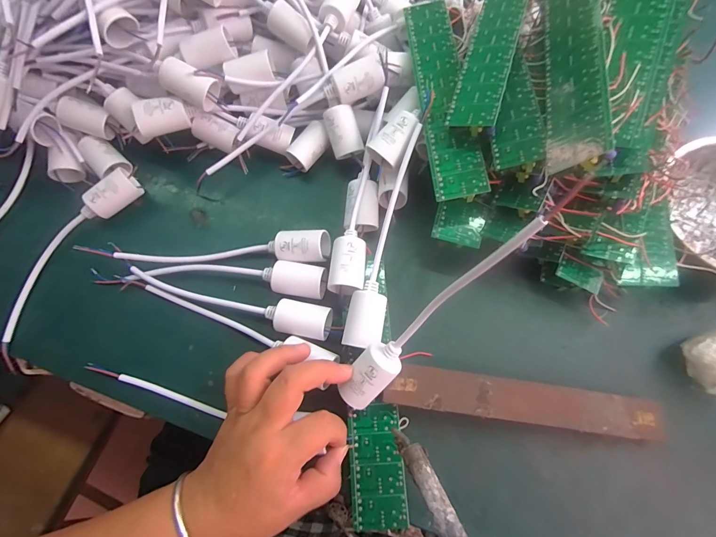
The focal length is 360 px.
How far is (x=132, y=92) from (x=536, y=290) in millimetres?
415

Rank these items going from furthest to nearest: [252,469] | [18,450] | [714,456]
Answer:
[18,450], [714,456], [252,469]

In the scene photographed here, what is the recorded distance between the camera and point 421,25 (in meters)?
0.324

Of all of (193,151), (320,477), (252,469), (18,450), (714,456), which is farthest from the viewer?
(18,450)

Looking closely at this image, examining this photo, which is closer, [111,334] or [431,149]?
[431,149]

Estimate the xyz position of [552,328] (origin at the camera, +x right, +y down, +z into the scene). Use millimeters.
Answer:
(166, 51, 309)

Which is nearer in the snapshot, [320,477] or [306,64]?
[320,477]

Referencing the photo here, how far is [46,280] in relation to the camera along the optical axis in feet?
1.100

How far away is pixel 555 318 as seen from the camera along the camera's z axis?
31.2cm

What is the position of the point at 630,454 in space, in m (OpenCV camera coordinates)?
(0.207, 0.142, 0.277)

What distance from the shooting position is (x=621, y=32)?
0.255 meters

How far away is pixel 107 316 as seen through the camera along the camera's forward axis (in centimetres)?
32.0

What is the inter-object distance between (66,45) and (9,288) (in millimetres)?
224

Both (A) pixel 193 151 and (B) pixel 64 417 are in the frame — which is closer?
(A) pixel 193 151

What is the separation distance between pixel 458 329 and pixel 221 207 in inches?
9.81

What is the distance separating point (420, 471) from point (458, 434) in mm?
74

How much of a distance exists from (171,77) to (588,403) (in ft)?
1.391

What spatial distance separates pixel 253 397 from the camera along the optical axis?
0.795ft

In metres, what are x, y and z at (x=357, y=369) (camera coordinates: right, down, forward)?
(0.000, 0.071, 0.256)

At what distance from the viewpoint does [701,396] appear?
0.284m

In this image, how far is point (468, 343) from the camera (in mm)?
306

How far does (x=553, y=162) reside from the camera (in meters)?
0.237

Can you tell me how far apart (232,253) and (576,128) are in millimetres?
282
